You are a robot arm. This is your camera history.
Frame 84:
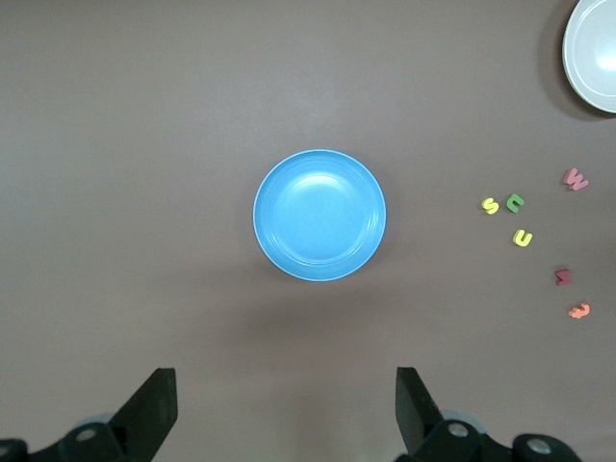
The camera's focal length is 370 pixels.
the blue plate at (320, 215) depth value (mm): 572
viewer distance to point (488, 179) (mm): 578
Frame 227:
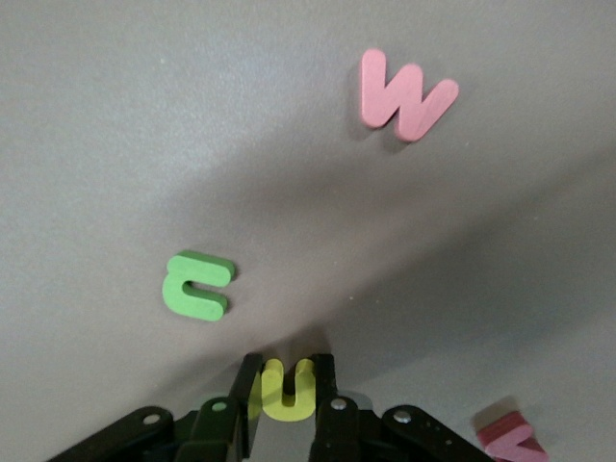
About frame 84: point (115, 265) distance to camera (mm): 582
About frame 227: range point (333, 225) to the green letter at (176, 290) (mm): 65
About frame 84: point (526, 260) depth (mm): 602
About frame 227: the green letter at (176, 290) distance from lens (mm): 141
